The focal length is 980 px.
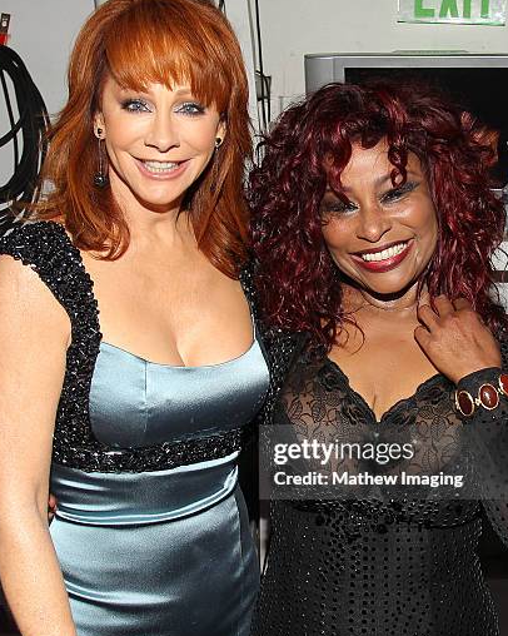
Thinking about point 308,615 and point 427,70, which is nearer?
point 308,615

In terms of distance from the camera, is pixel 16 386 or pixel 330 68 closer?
pixel 16 386

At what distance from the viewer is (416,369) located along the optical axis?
1670 millimetres

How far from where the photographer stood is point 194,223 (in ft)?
5.82

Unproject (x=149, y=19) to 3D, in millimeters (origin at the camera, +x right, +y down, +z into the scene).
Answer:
(-160, -457, 1515)

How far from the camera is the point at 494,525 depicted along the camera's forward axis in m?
1.55

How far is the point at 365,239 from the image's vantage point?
1601 mm

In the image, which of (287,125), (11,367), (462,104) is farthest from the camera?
(462,104)

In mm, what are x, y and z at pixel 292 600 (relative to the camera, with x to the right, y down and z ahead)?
(63, 469, 1626)

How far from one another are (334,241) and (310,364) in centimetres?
22

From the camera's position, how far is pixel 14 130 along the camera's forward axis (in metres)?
3.19

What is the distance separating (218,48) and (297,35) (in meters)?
1.67

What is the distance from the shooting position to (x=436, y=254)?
1.70 meters

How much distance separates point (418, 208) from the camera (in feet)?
5.32

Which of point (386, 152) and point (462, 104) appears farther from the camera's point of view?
point (462, 104)

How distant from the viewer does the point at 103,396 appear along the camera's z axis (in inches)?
59.8

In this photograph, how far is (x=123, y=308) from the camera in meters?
1.57

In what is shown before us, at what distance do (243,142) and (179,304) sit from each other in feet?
1.01

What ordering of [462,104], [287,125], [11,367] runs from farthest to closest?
[462,104], [287,125], [11,367]

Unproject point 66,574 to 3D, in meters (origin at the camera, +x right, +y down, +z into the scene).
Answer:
(-0.31, 0.43, 1.63)

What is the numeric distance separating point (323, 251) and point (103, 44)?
52 cm

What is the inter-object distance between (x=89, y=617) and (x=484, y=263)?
0.90m

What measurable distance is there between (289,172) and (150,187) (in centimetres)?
27
